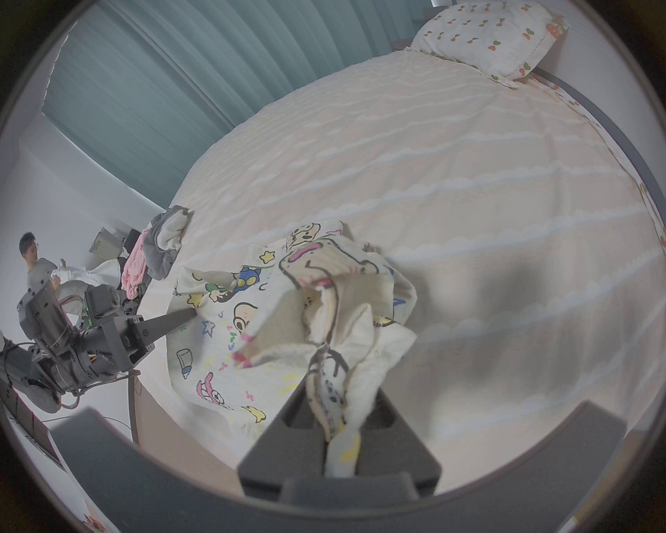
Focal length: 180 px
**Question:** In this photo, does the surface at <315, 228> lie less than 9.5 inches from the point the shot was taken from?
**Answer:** yep

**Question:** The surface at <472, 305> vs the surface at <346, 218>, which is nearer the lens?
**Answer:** surface at <472, 305>

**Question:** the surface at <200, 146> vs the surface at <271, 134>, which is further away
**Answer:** surface at <200, 146>

